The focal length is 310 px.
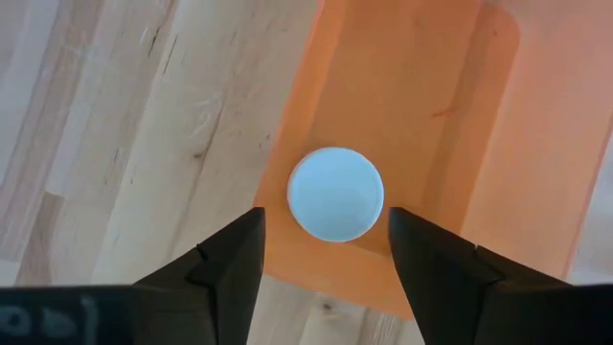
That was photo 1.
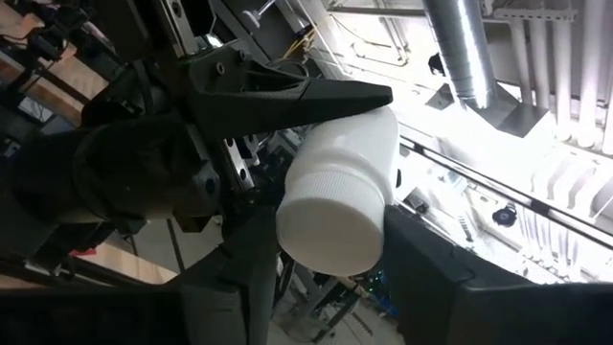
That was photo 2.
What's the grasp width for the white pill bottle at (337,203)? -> 0.034 metres
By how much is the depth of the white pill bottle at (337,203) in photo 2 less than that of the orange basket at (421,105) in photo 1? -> 0.106 metres
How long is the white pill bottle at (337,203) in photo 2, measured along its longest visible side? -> 0.054 metres
